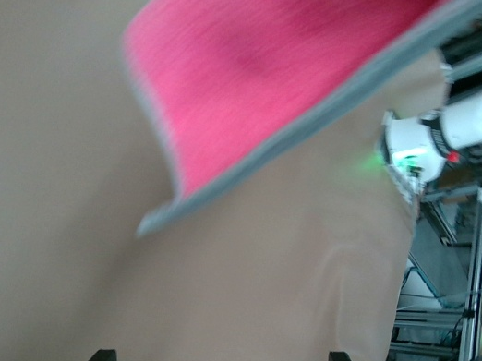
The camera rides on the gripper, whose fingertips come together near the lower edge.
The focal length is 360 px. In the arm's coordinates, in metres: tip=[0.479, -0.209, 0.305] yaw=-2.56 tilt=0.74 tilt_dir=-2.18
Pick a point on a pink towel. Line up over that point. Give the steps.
Pink towel: at (238, 77)
Where the gripper would land: (58, 317)
Gap right in the picture ≈ 0.040 m
Gap up in the picture ≈ 0.174 m
Picture right, in the arm's axes = (cos(yaw), sin(yaw)) = (cos(-2.56), sin(-2.56)) = (-0.836, -0.549)
Picture up, in the arm's axes = (-sin(yaw), cos(yaw)) = (0.549, -0.836)
Move = gap right × picture right + gap up × picture up = 0.040 × (-0.836, -0.549) + 0.174 × (0.549, -0.836) = (0.062, -0.167) m
Goal = tip + move = (0.479, -0.209) + (0.062, -0.167) = (0.541, -0.376) m
Length of the move = √(0.062² + (-0.167)²) = 0.178 m
Lined up before moving (within 0.02 m)? 0.178 ≥ 0.02, so no
